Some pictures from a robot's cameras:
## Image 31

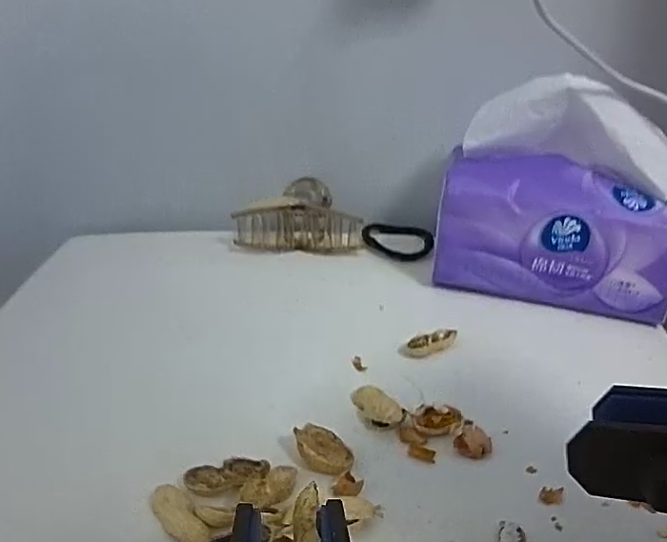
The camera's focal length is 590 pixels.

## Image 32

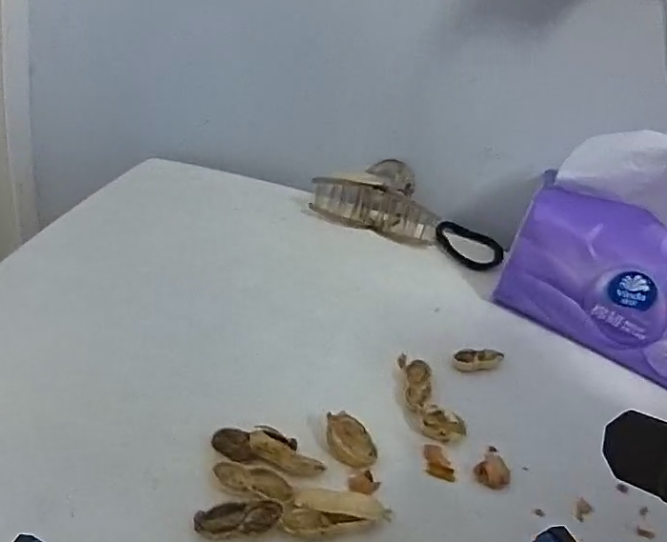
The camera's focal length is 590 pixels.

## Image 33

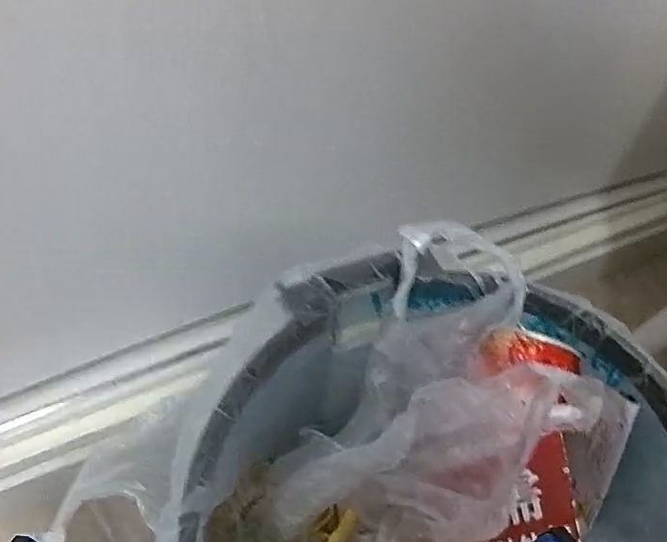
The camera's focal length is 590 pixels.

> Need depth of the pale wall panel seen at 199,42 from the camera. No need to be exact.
About 27 cm.
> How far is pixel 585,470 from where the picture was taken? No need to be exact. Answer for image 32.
About 22 cm.
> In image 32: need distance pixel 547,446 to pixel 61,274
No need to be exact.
About 24 cm.
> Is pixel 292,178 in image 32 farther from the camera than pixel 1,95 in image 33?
Yes.
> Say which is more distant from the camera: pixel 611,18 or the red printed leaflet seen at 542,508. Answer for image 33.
Pixel 611,18.
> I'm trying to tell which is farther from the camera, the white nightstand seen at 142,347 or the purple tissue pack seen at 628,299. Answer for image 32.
The purple tissue pack.
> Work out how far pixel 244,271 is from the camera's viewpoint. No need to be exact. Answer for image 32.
About 29 cm.
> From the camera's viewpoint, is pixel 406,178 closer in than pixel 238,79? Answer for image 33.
No.
